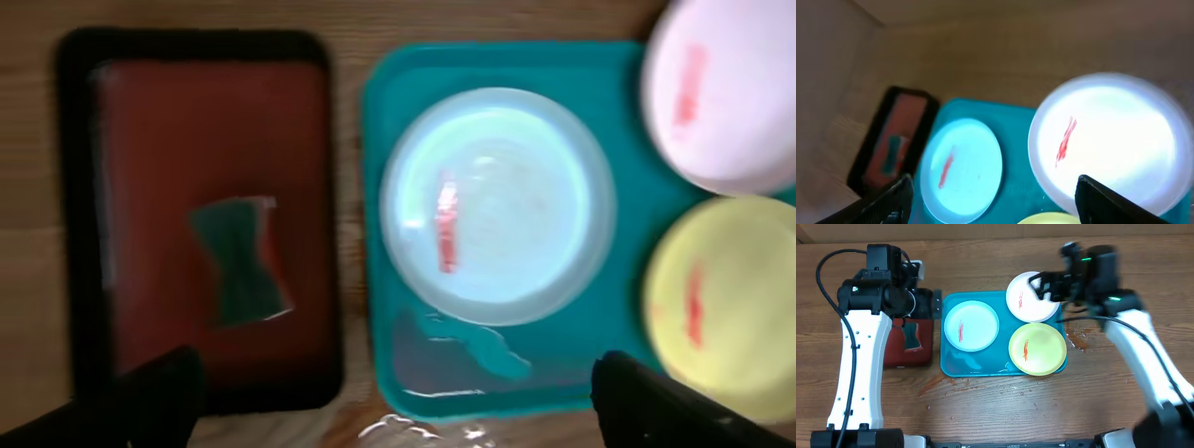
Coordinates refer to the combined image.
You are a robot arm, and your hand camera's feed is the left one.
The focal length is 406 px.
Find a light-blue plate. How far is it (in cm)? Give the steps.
Location: (499, 204)
Opposite edges: (380, 206), (616, 206)
Size in the image = 616 - 380 = 236 px
Actual size ≈ 20.6 cm
Depth = focal length * actual size / size in the image = 406 * 20.6 / 236 = 35.4 cm
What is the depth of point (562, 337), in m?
0.352
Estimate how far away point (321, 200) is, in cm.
32.4
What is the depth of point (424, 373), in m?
0.339
